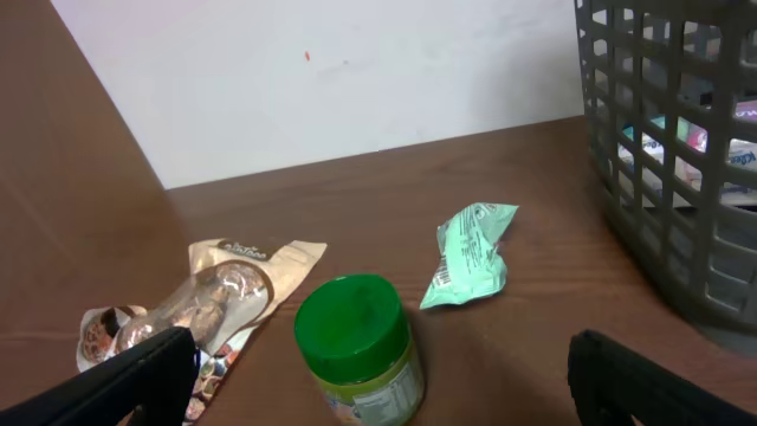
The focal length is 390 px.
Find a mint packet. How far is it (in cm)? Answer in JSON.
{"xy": [471, 271], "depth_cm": 29.3}
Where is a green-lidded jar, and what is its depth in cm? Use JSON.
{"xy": [353, 336], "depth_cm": 21.3}
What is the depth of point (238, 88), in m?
0.605
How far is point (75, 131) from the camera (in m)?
0.574
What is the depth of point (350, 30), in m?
0.541
